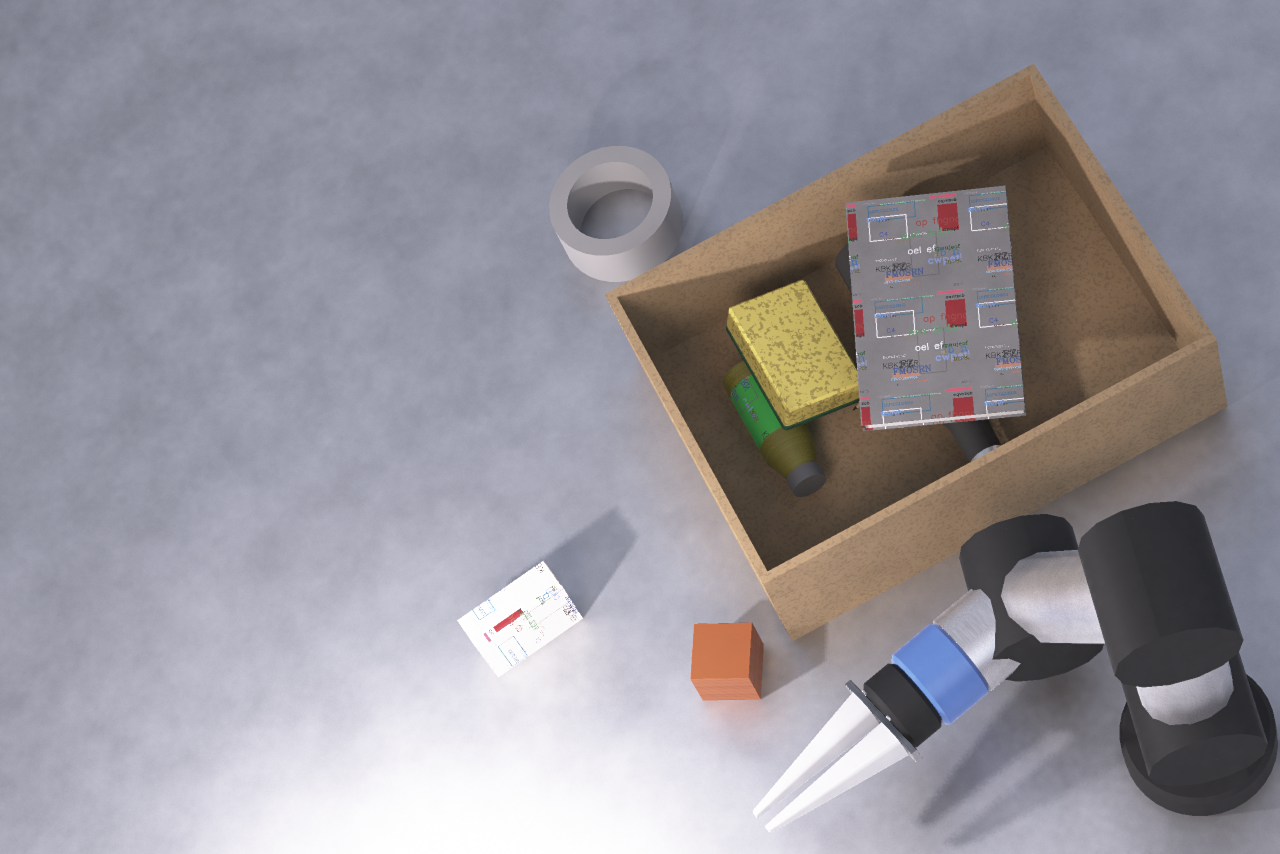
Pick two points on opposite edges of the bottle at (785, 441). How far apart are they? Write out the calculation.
Actual size ~ 12.7 cm
Edge pixels: (740, 363), (814, 492)
Apparent size = sqrt((814 - 740)**2 + (492 - 363)**2) = 149 px
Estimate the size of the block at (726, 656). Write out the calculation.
Actual size ~ 6.2 cm
Edge pixels: (726, 623), (727, 699)
Apparent size = sqrt((727 - 726)**2 + (699 - 623)**2) = 76 px
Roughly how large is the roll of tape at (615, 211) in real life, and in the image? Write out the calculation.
Actual size ~ 11.7 cm
Edge pixels: (586, 153), (645, 271)
Apparent size = sqrt((645 - 586)**2 + (271 - 153)**2) = 132 px
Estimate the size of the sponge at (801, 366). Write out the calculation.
Actual size ~ 11.5 cm
Edge pixels: (760, 295), (828, 413)
Apparent size = sqrt((828 - 760)**2 + (413 - 295)**2) = 136 px
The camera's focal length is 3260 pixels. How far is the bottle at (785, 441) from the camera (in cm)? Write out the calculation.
Depth = focal length * actual size / apparent size = 3260 * 12.7 / 149 = 277.9 cm
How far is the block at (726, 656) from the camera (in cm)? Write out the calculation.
Depth = focal length * actual size / apparent size = 3260 * 6.2 / 76 = 265.9 cm
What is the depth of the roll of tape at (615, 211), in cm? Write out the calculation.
Depth = focal length * actual size / apparent size = 3260 * 11.7 / 132 = 289.0 cm
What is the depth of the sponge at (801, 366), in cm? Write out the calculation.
Depth = focal length * actual size / apparent size = 3260 * 11.5 / 136 = 275.7 cm
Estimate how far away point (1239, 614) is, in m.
2.56
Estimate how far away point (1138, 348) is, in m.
2.67
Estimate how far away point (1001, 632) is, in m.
2.46
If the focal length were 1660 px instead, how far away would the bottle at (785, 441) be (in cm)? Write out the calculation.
Depth = focal length * actual size / apparent size = 1660 * 12.7 / 149 = 141.5 cm
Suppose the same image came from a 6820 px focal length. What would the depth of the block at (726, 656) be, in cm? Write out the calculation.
Depth = focal length * actual size / apparent size = 6820 * 6.2 / 76 = 556.4 cm
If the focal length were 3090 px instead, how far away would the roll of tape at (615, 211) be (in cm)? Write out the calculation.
Depth = focal length * actual size / apparent size = 3090 * 11.7 / 132 = 273.9 cm
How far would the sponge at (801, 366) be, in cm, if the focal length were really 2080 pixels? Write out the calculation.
Depth = focal length * actual size / apparent size = 2080 * 11.5 / 136 = 175.9 cm
